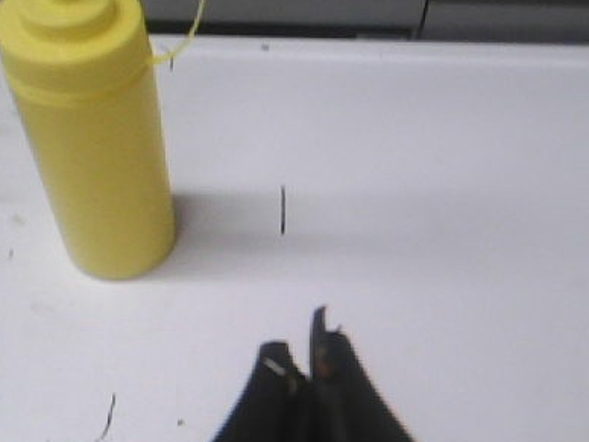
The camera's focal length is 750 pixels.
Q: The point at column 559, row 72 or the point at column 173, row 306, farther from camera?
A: The point at column 559, row 72
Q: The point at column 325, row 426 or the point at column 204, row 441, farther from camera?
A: The point at column 204, row 441
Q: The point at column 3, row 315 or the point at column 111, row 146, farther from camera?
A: The point at column 3, row 315
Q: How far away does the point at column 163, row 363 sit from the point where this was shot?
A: Around 0.390 metres
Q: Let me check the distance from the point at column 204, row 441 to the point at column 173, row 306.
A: Around 0.078 metres
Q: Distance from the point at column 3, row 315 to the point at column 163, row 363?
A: Around 0.091 metres
